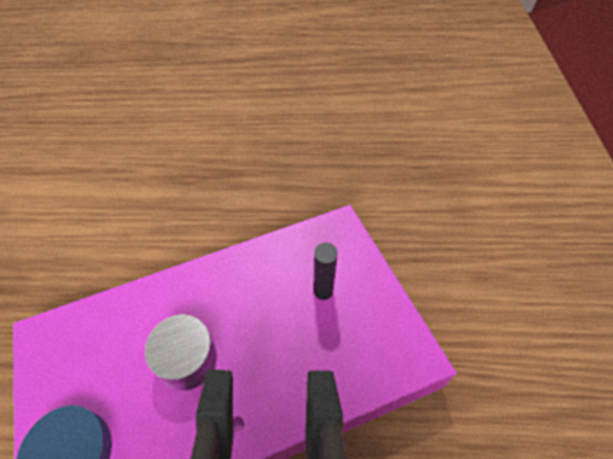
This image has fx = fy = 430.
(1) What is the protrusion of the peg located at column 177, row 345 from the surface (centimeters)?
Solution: 1.7
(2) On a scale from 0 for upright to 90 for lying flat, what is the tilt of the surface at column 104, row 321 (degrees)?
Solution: 90
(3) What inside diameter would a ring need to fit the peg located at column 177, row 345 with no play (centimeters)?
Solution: 2.6
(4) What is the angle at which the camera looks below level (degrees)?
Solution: 56
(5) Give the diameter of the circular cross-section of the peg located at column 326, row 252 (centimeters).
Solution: 1.0
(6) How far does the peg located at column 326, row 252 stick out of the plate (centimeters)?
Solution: 3.5
